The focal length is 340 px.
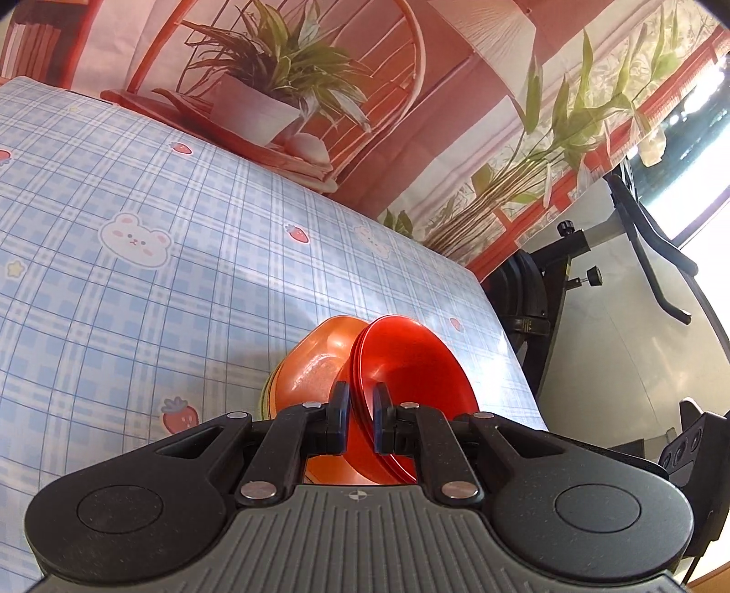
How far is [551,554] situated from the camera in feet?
0.123

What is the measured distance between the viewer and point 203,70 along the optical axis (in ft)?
1.236

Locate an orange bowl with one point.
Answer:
(315, 361)

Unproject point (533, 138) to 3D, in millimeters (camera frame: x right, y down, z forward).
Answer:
(357, -345, 565)

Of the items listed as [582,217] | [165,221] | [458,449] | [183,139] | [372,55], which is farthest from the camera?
[582,217]

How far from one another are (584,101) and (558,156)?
149 millimetres

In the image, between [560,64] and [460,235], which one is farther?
[460,235]

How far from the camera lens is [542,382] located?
2.671 ft

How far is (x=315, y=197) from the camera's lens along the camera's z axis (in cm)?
47.6

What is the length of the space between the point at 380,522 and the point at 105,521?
0.169ft

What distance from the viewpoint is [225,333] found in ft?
0.824

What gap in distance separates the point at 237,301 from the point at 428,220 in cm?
55.1

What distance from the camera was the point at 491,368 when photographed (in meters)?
0.500

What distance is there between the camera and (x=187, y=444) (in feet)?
0.247

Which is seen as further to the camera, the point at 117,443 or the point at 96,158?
the point at 96,158

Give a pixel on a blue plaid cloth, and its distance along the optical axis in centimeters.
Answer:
(137, 274), 22.3 centimeters

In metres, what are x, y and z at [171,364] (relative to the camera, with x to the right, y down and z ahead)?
(-0.127, 0.038, 0.208)

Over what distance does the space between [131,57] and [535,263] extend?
1073 mm

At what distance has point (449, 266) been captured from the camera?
64.1 centimetres
